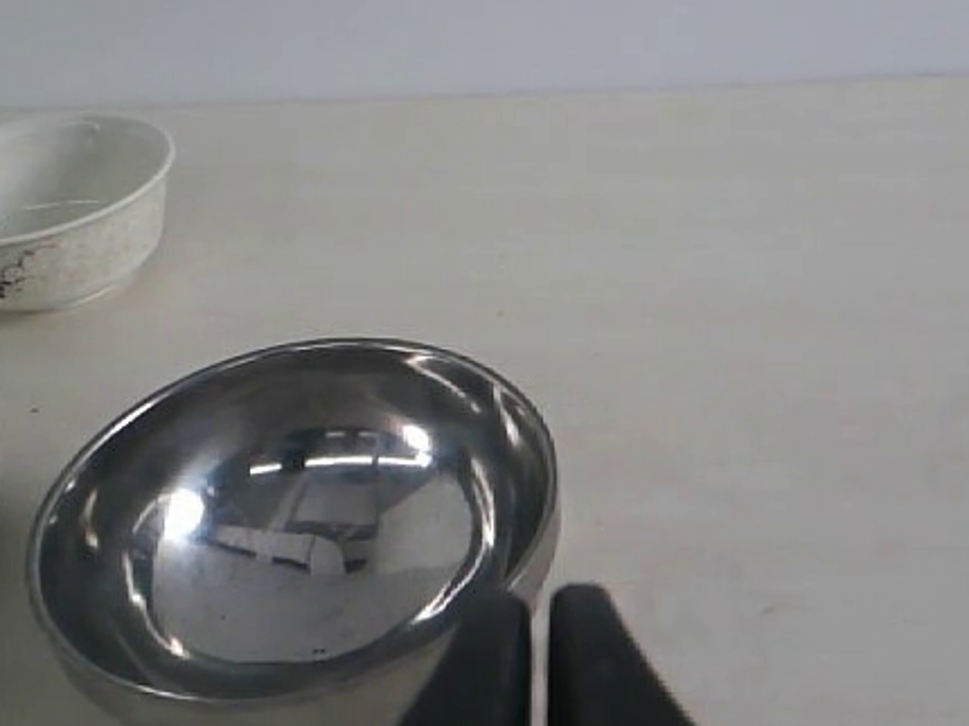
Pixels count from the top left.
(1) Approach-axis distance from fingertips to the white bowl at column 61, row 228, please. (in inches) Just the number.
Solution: 13.5
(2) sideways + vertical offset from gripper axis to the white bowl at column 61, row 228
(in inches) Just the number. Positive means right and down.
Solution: (-7.5, 1.3)
